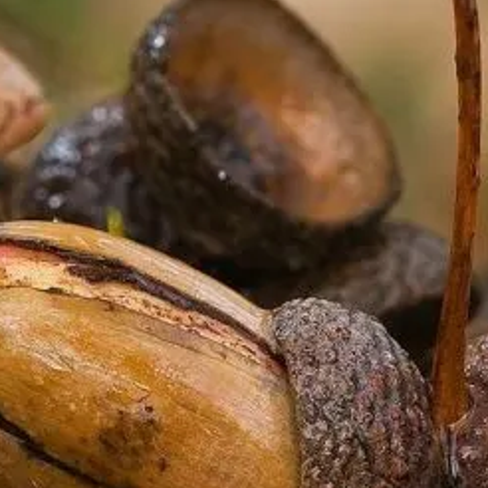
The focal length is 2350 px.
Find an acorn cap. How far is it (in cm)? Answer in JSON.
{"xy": [254, 131], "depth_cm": 14.8}
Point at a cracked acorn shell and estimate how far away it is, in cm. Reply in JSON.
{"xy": [159, 405], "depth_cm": 11.4}
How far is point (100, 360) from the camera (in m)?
0.12
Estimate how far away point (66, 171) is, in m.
0.15
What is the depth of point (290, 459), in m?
0.12
